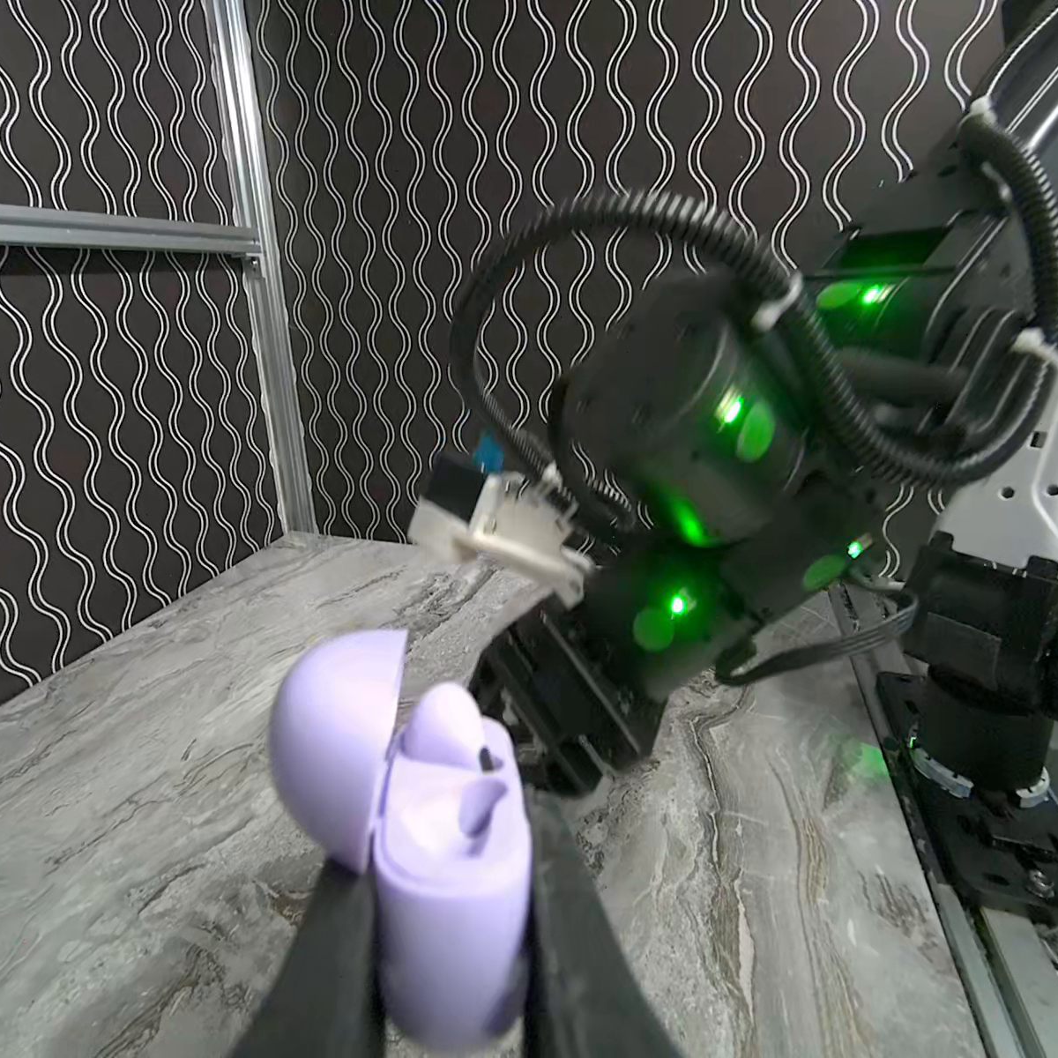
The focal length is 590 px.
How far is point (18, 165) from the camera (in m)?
0.573
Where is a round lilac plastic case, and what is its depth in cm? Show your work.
Pixel: (408, 802)
Edges: (351, 869), (520, 785)
Size in the image = √((520 - 351)² + (869 - 785)²) = 189 px
True size ≈ 2.2 cm
Distance from the camera = focal length × true size / size in the image = 590 × 2.2 / 189 = 6.9 cm
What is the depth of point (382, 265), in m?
0.787
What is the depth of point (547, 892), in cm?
6.7
